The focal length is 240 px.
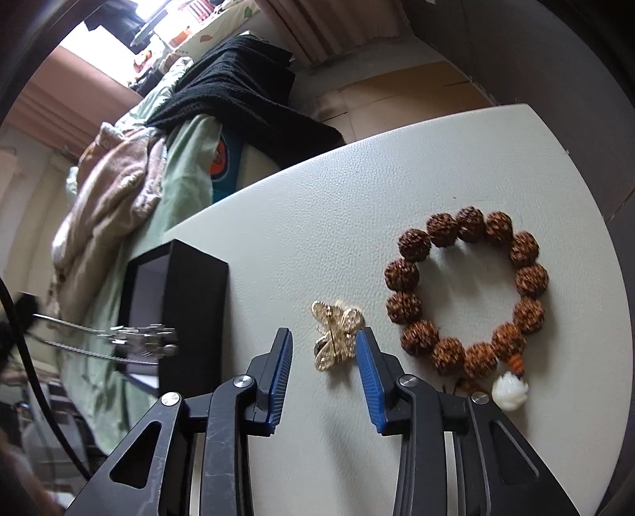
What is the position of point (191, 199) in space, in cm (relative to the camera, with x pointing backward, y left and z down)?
(-36.2, 21.9, -12.5)

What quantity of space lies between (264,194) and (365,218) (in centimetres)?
10.0

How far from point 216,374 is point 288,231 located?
0.127 m

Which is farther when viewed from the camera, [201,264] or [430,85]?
[430,85]

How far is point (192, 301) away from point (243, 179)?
0.456 m

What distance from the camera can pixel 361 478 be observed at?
0.106m

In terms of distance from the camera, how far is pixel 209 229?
23.1 centimetres

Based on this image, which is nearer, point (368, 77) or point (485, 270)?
point (485, 270)

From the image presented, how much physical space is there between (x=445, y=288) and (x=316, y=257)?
0.085m

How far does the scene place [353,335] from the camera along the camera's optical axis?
137 millimetres

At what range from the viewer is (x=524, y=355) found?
0.089 m

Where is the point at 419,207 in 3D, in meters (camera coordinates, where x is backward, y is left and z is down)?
(-0.140, -0.061, -0.041)

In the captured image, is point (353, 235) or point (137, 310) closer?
point (353, 235)

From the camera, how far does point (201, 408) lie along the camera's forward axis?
6.7cm

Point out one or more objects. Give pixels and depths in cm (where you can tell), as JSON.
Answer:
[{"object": "gold butterfly brooch", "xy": [336, 340], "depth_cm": 13.8}, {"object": "white table", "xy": [317, 206], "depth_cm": 17.6}, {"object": "brown bead bracelet", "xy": [466, 294]}]

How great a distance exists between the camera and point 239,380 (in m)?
0.079

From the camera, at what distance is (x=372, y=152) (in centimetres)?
16.8

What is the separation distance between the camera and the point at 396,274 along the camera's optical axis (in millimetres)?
120
